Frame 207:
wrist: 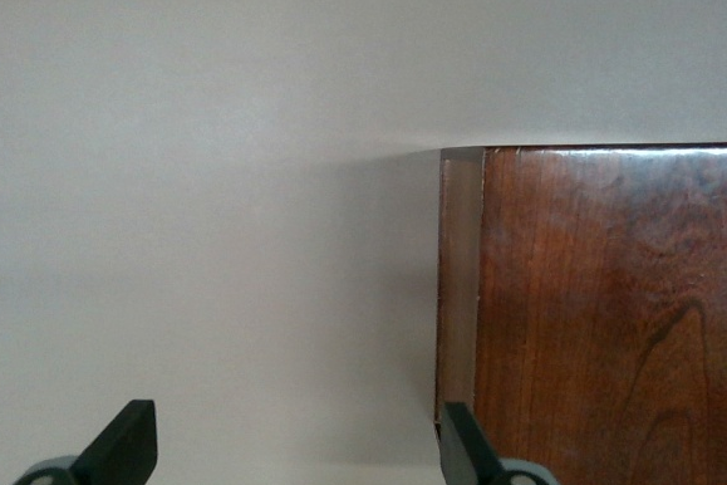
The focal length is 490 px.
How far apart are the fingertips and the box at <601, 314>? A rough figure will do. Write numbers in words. two hundred ninety-five millimetres
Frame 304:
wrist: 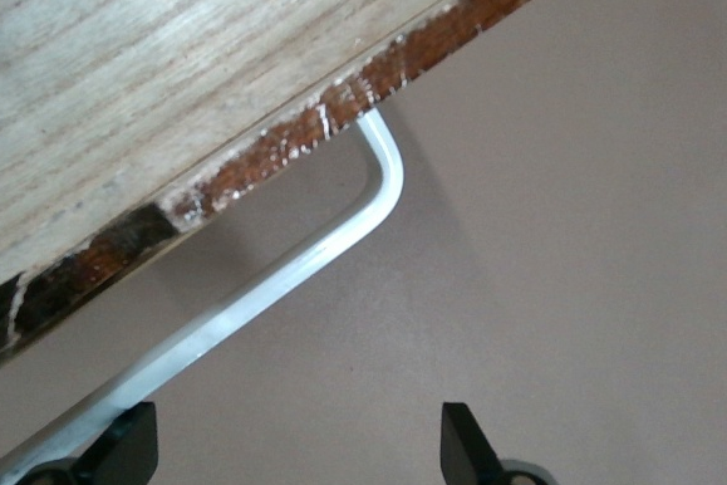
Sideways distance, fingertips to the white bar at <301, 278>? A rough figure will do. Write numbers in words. right by two millimetres
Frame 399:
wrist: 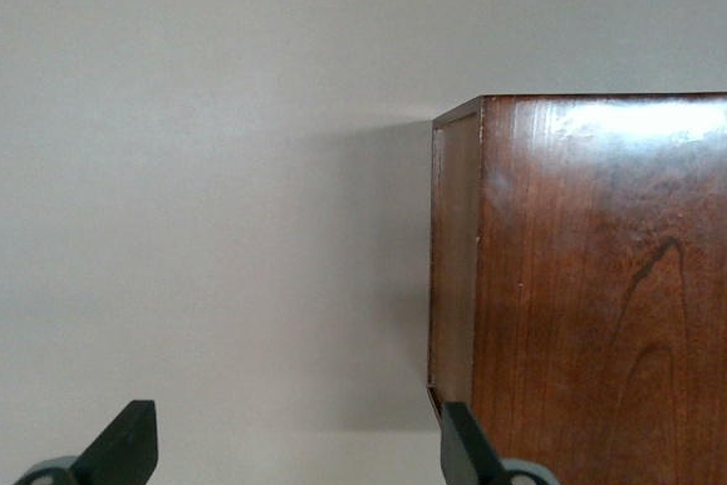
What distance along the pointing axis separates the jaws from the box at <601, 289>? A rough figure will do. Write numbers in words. two hundred thirty-five millimetres
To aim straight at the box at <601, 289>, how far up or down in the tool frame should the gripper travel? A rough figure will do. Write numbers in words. up by four millimetres
